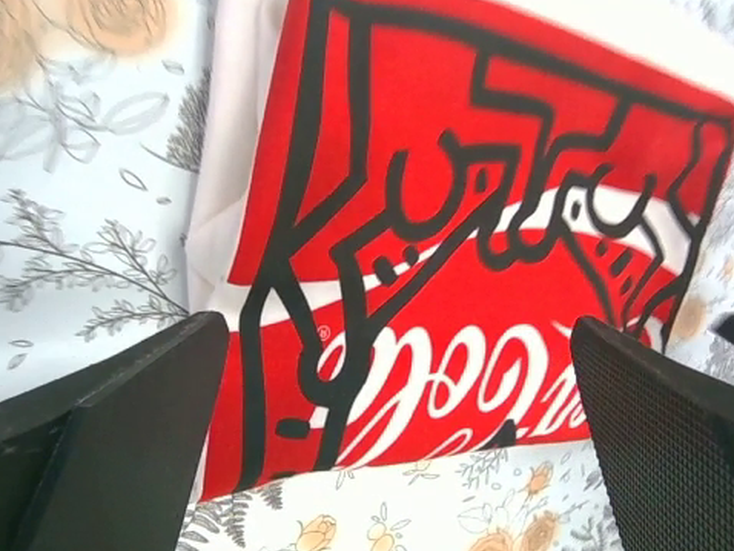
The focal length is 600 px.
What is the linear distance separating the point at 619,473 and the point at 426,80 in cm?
13.5

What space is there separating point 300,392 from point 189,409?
7.3cm

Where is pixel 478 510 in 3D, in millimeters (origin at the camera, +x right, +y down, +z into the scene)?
(58, 121, 311)

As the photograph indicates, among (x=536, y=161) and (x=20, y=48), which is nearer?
(x=20, y=48)

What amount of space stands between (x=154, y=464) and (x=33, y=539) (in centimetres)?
3.6

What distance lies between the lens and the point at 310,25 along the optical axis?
176 millimetres

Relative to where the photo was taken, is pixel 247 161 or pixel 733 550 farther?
pixel 247 161

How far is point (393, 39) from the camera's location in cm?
18.8

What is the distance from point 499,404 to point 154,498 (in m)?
0.158

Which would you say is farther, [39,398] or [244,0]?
[244,0]

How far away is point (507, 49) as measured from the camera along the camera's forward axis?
0.212 meters

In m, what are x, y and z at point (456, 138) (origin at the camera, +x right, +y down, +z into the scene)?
(0.032, -0.049, 0.211)

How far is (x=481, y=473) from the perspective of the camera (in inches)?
12.06

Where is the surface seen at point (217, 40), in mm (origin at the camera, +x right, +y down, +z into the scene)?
(-48, -75, 193)

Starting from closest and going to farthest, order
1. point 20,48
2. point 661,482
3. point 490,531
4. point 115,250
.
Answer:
point 661,482 → point 20,48 → point 115,250 → point 490,531

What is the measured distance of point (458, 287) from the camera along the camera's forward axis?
227 millimetres

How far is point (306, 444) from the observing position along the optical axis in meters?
0.202

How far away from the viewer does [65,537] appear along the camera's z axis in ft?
0.276

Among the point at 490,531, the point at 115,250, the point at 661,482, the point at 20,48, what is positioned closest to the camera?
the point at 661,482

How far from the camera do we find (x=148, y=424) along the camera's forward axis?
4.31 inches

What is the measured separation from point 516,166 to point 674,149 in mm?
94

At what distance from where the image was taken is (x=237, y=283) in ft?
0.610

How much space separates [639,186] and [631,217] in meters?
0.015
